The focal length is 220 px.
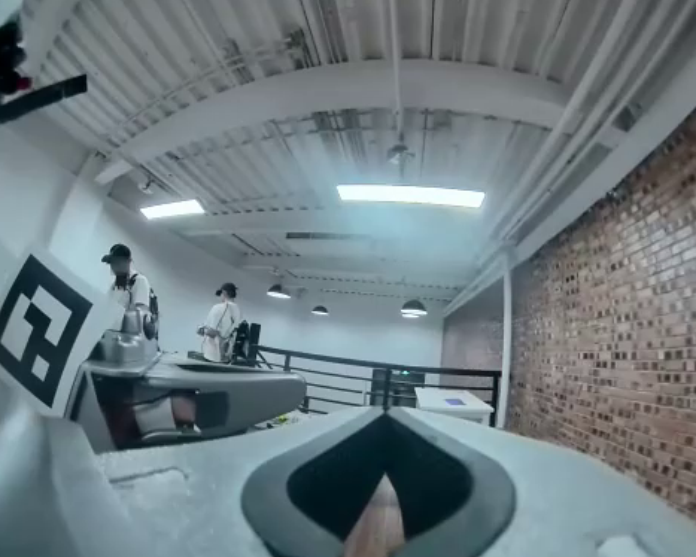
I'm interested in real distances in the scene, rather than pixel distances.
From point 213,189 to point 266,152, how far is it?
4.387 ft

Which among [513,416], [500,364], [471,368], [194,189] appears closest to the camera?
[513,416]

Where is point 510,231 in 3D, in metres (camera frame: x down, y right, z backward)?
(-0.564, 1.796, -2.116)

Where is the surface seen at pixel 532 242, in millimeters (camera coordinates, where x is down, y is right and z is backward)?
(-459, 2078, -2046)

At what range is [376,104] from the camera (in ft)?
4.13

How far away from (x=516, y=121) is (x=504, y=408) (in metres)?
2.96

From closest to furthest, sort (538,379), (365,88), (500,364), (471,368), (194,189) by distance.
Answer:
(365,88), (538,379), (500,364), (194,189), (471,368)

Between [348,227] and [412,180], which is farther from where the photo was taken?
[348,227]

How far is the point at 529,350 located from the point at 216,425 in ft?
9.09

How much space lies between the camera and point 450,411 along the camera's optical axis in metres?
1.42

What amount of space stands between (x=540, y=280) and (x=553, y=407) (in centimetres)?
128.9

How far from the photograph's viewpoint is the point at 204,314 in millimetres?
4573

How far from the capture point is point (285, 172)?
2.56 m

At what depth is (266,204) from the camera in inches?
131.20

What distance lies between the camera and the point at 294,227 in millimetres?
3273

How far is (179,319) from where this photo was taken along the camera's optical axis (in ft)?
13.16

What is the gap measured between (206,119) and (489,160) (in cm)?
246.2

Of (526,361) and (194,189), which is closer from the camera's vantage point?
(526,361)

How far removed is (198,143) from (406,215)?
2612 millimetres

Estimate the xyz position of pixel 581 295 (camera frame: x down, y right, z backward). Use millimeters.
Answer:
(104, 1809, -1197)

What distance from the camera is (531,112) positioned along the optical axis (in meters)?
0.94

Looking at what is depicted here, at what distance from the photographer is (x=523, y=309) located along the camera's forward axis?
2.14 metres

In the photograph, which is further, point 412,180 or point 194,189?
point 194,189
